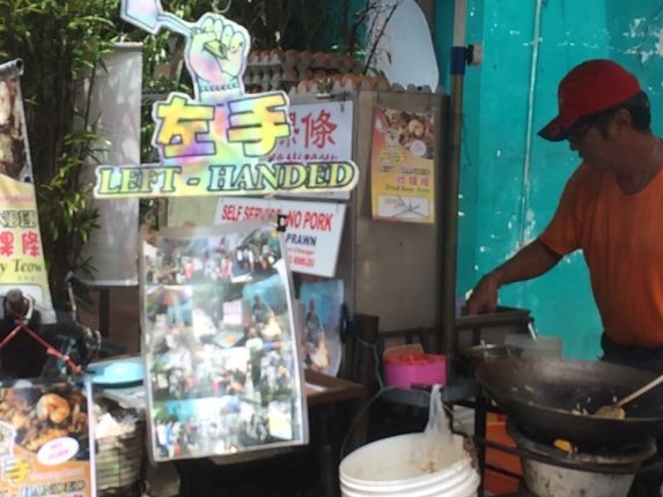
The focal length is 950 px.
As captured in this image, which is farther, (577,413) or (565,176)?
(565,176)

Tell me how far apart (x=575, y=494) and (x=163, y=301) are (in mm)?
1222

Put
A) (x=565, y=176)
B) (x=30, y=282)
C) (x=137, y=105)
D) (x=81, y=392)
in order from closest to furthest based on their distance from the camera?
(x=81, y=392)
(x=30, y=282)
(x=137, y=105)
(x=565, y=176)

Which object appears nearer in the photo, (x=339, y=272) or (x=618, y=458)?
(x=618, y=458)

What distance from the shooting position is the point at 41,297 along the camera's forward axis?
9.70 ft

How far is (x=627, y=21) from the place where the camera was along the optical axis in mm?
6110

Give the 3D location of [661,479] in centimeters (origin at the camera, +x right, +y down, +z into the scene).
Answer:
(107, 75, 313)

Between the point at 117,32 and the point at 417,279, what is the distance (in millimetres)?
1905

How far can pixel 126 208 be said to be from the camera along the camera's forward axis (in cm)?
408

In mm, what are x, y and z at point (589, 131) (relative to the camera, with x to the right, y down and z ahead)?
(817, -373, 3019)

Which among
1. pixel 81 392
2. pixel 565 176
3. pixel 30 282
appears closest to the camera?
pixel 81 392

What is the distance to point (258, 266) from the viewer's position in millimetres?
2440

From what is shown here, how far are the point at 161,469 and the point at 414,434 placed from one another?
762 mm

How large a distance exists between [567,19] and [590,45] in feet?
0.81

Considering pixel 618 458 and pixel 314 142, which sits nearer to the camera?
pixel 618 458

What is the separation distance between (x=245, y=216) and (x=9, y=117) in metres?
1.08

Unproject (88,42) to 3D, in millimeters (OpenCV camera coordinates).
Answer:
(-941, -800, 3649)

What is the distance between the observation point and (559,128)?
3.08 meters

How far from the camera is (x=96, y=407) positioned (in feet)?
8.69

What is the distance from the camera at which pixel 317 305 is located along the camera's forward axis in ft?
10.7

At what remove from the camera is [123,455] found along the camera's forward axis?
259 cm

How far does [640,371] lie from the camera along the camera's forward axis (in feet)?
9.59

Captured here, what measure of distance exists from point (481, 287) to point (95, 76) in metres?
1.73
